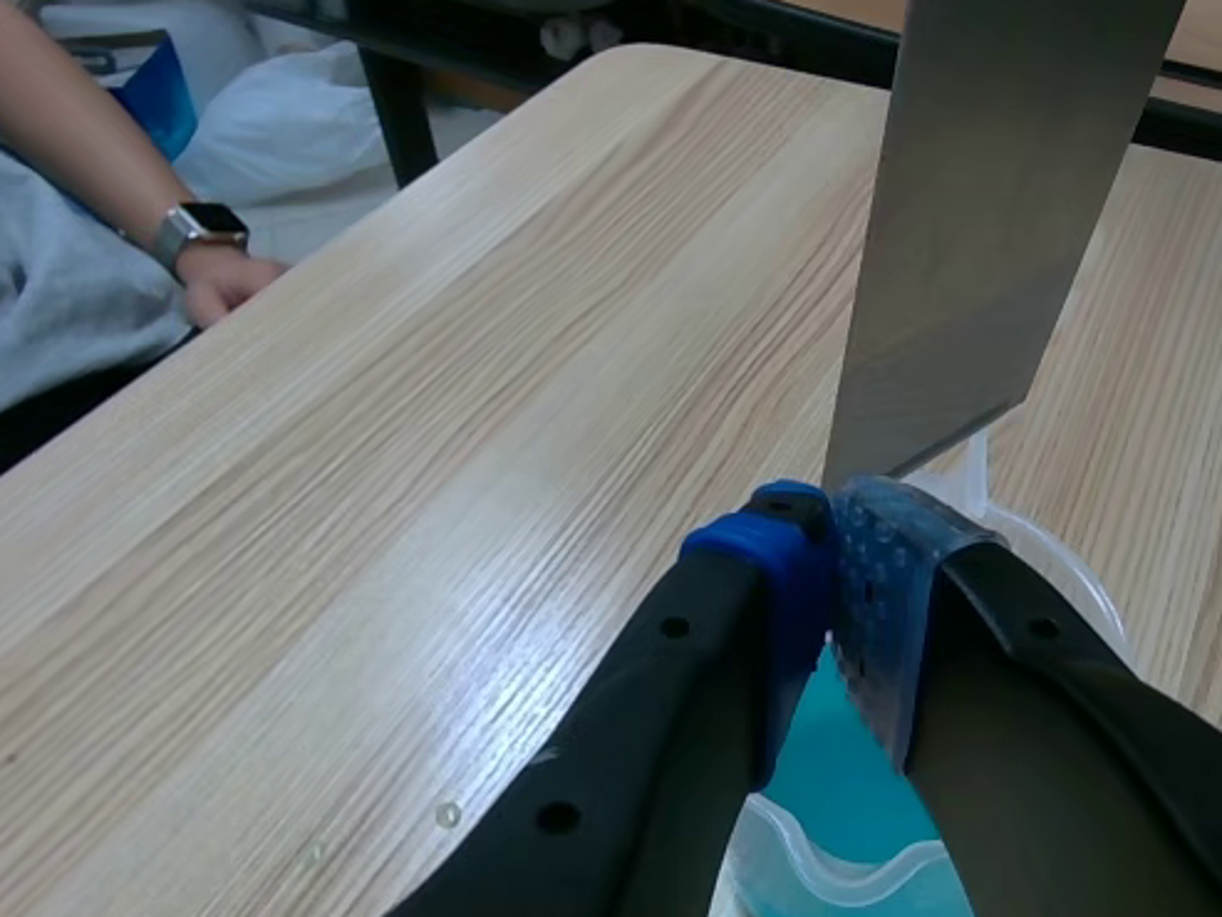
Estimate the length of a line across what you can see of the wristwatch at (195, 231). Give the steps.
Physical size ≈ 6.0 cm
Opposite edges: (152, 245), (237, 218)
Size in pixels = √((237 − 152)² + (245 − 218)²) = 89 px
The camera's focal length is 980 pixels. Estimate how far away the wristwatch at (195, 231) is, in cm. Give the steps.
Distance from the camera = focal length × physical size / size in pixels = 980 × 6.0 / 89 = 66.1 cm
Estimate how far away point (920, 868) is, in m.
0.186
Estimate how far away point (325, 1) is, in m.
1.024
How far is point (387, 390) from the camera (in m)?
0.380
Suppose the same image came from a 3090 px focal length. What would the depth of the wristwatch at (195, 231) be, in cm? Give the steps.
Distance from the camera = focal length × physical size / size in pixels = 3090 × 6.0 / 89 = 208.3 cm
